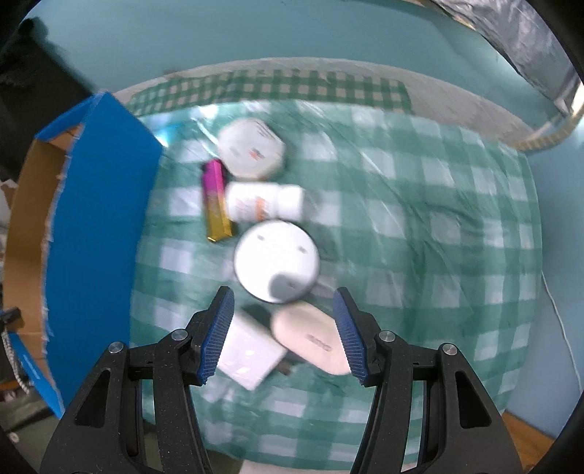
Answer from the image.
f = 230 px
Measured from the camera, what are the coordinates of the white flat card along x right, y up, z backward? Please use inches.
Answer:
(-0.9, -3.4, -5.8)
With the camera at the origin and axes x right, y up, z backward, what are the coordinates of the round white disc in inches?
Answer:
(-0.2, -0.7, -6.2)
In the camera's frame, with x right, y up, z backward, what is the (x, y, z) position of the white bottle in inches?
Answer:
(-0.6, 0.8, -6.5)
